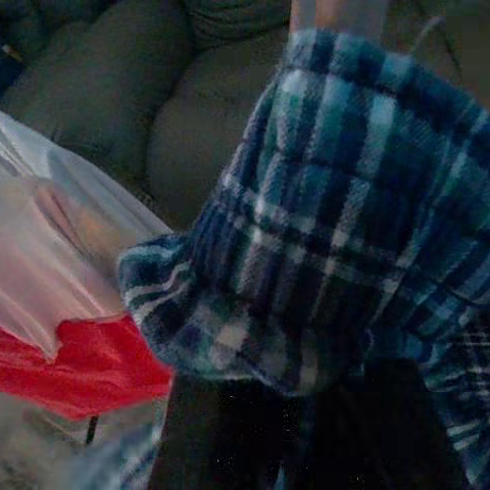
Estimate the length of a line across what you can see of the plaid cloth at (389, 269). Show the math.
Actual span ≈ 4.8 cm
Opposite edges: (347, 375), (461, 90)
Span in pixels = √((461 - 347)² + (375 - 90)²) = 307 px
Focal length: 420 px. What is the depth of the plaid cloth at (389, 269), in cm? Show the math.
Distance from the camera = focal length · actual span / span in pixels = 420 · 4.8 / 307 = 6.6 cm
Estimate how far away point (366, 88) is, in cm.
6.0
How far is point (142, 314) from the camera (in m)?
0.067
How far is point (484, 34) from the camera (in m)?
0.620
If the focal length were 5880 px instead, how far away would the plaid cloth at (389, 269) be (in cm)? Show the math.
Distance from the camera = focal length · actual span / span in pixels = 5880 · 4.8 / 307 = 91.9 cm
